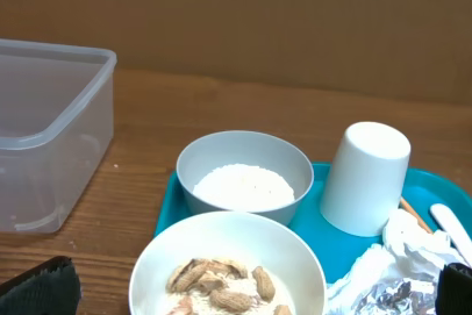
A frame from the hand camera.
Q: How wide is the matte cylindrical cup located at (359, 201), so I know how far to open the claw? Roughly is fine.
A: Around 6cm
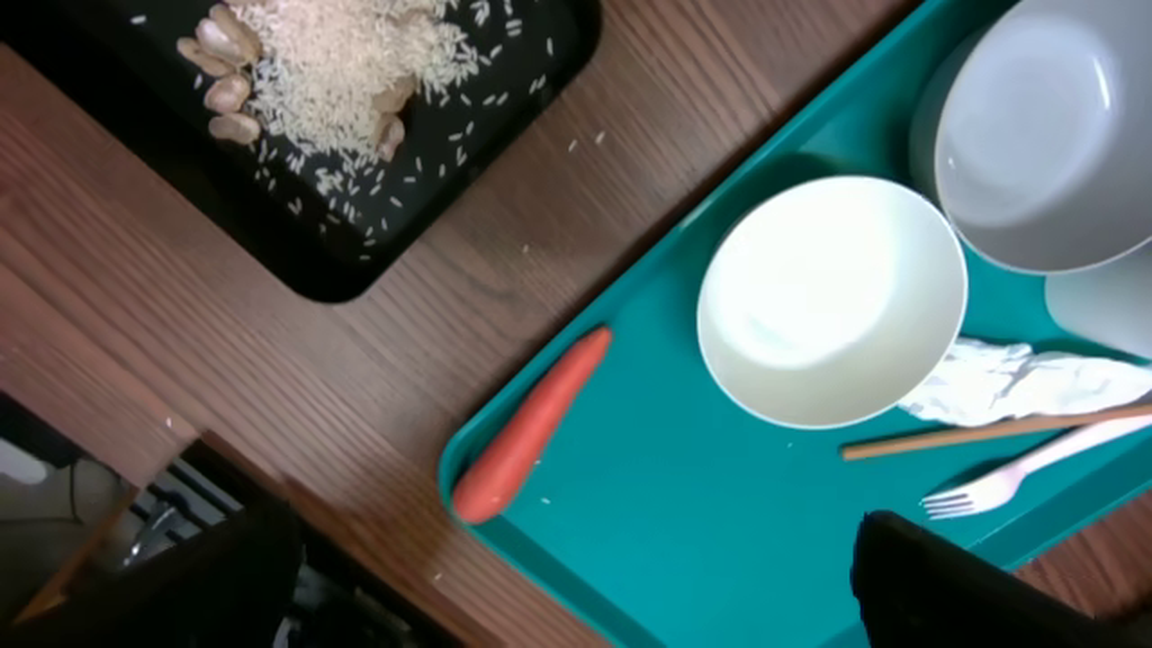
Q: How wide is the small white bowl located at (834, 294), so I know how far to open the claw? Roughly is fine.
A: Around 12cm
